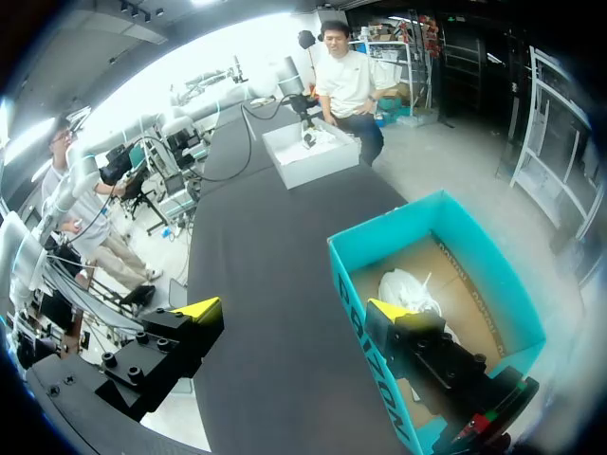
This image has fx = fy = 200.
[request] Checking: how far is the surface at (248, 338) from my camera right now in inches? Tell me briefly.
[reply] The camera is 15 inches from the surface at (248, 338).
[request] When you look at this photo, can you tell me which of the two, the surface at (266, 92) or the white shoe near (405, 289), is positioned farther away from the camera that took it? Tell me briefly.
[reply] the surface at (266, 92)
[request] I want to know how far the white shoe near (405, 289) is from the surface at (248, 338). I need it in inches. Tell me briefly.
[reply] About 13 inches.
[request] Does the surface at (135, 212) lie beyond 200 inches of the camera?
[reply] no
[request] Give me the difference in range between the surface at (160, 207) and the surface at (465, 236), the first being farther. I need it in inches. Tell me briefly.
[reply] 63 inches behind.
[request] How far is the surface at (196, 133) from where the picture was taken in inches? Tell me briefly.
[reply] Roughly 126 inches from the viewpoint.
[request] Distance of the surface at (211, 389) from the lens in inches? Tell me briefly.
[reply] The depth is 12 inches.
